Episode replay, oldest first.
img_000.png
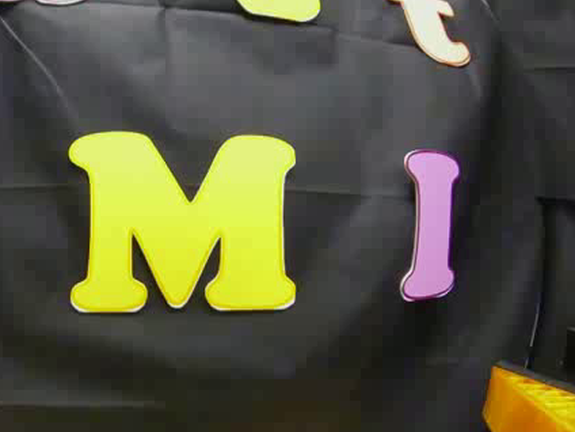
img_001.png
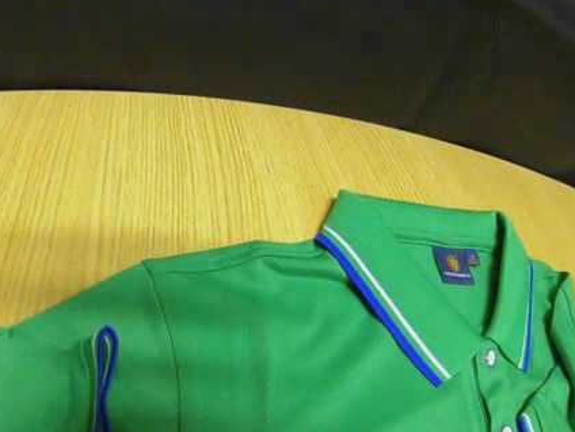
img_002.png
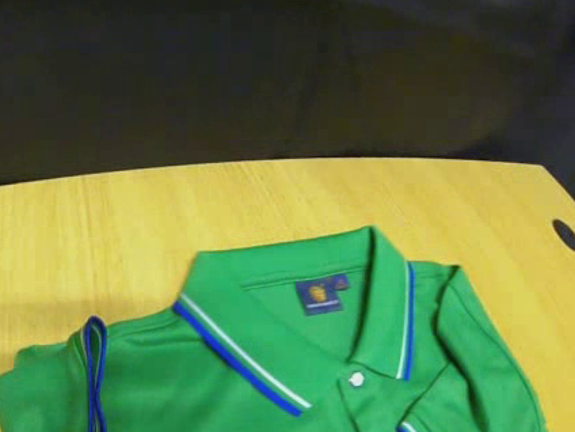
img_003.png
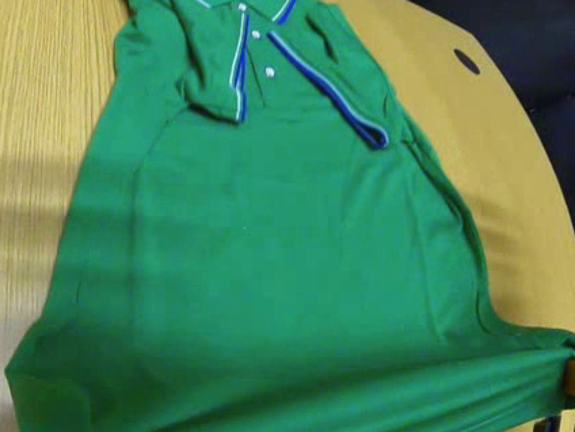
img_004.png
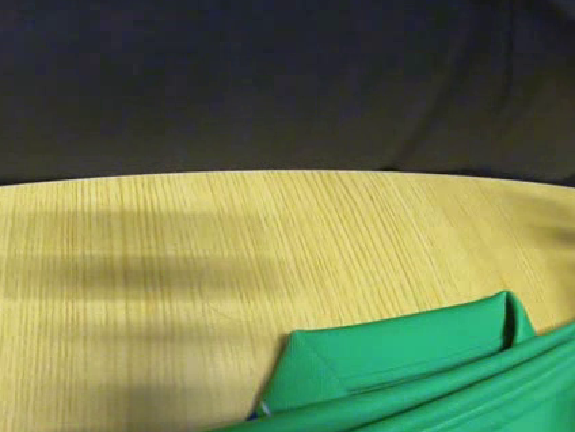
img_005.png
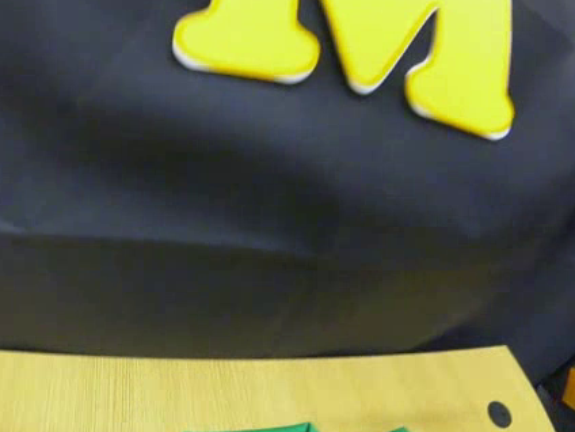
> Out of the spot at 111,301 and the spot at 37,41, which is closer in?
spot at 37,41
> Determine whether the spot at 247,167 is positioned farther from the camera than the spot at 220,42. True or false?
True
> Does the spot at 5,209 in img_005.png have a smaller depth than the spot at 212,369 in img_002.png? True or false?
False
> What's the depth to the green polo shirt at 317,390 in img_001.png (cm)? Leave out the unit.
16.3
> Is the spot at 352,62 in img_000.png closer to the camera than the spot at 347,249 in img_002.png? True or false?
False
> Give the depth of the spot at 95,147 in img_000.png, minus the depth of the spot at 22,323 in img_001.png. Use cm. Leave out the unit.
44.5
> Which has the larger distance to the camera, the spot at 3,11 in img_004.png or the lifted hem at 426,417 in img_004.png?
lifted hem at 426,417 in img_004.png
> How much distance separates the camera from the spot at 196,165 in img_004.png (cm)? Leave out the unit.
24.1
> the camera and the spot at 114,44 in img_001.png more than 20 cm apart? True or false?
True
